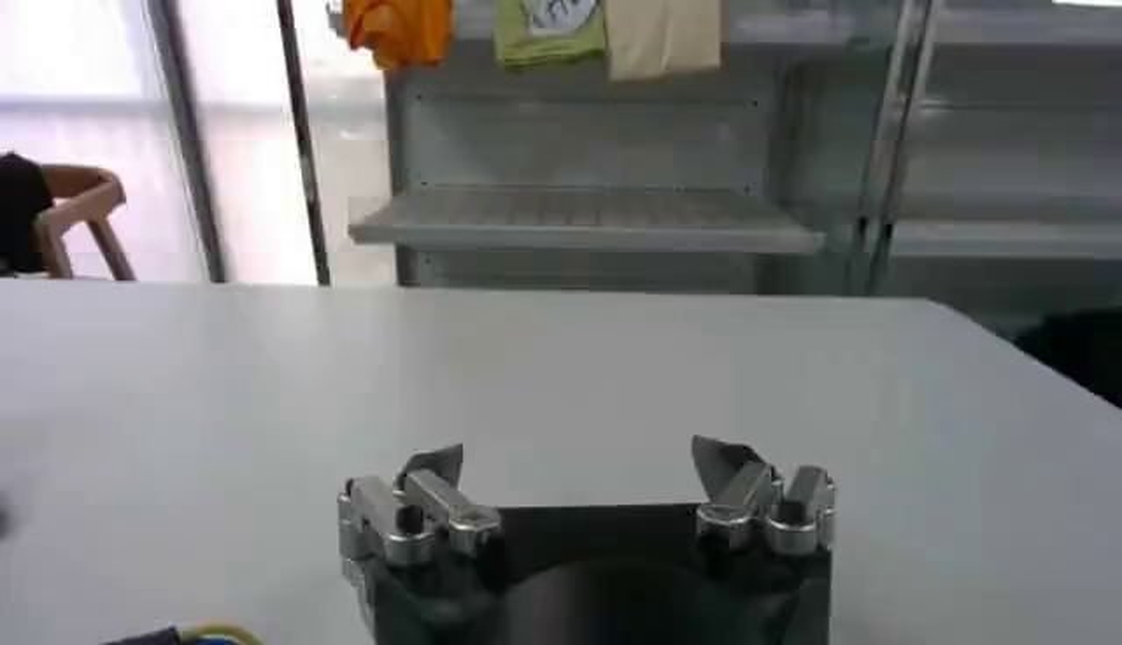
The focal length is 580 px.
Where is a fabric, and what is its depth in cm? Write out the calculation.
Location: (663, 32)
Edge pixels: (609, 40), (721, 40)
Span in the image = 721 - 609 = 112 px
True span ≈ 18.7 cm
Distance from the camera = focal length * true span / span in the image = 580 * 18.7 / 112 = 96.8 cm
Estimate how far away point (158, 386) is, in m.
0.394
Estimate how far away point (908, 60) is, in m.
0.875
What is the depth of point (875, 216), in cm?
96.8
